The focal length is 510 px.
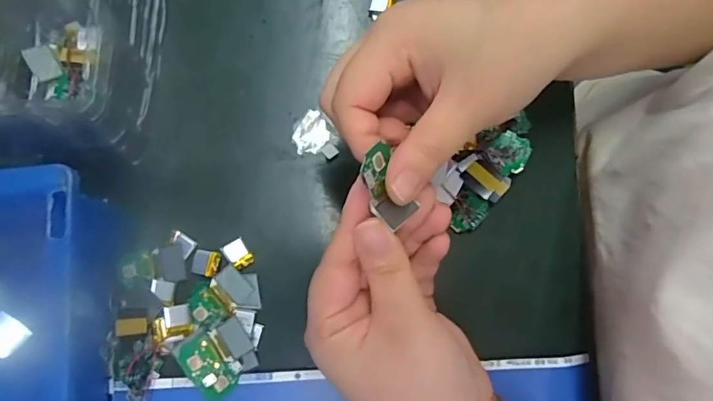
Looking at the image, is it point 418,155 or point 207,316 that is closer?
point 418,155

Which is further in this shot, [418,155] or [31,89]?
[31,89]

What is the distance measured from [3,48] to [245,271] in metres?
0.183

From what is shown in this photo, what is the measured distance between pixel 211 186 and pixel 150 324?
0.286 ft

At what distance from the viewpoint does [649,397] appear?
0.217 metres

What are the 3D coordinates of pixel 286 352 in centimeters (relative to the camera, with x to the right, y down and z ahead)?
(-4.1, 8.9, 29.8)

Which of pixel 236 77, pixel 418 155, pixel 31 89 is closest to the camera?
pixel 418 155

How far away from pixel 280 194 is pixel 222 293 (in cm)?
7.0

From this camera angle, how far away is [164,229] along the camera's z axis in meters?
0.305

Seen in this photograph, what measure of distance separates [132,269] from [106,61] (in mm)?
118

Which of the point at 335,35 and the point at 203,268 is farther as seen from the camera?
the point at 335,35

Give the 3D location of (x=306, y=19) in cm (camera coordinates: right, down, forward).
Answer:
(-3.4, -12.3, 34.4)

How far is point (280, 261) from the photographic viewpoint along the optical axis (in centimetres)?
31.0

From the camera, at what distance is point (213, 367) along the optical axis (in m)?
0.281

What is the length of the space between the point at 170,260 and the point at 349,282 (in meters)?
0.129

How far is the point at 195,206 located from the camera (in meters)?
0.309

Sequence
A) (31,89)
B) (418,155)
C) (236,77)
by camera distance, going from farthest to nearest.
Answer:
1. (236,77)
2. (31,89)
3. (418,155)

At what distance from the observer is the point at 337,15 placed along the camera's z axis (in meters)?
0.345

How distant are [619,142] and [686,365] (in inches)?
6.25

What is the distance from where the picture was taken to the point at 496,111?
0.753 ft

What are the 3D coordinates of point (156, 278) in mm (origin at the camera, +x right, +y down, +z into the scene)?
(-117, 46, 298)

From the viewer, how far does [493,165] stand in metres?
0.313

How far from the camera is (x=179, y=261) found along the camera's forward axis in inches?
11.86
